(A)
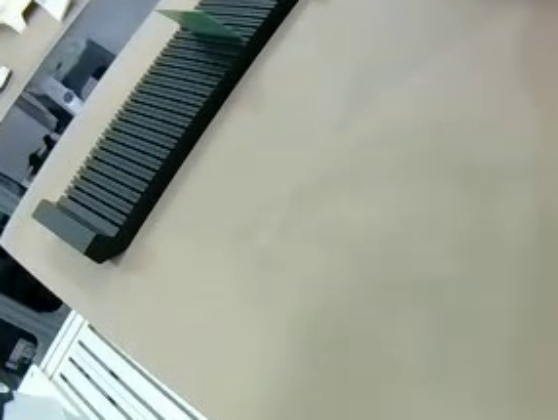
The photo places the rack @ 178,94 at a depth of 90.7 cm.
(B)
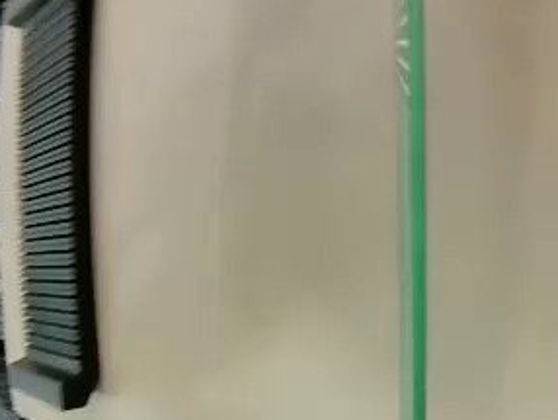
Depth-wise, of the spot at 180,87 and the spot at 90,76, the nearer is the spot at 180,87.
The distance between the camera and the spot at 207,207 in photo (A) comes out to 79.3 cm.
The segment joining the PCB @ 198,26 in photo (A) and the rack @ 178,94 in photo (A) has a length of 10.8 cm.
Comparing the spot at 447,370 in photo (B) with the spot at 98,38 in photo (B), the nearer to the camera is the spot at 447,370 in photo (B).
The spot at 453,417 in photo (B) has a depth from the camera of 37.0 cm.
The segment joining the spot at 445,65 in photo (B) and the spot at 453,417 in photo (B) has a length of 19.6 cm.
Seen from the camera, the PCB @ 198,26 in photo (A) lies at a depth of 94.2 cm.
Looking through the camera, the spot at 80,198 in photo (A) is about 92.2 cm away.
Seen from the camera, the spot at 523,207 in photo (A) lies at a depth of 55.2 cm.
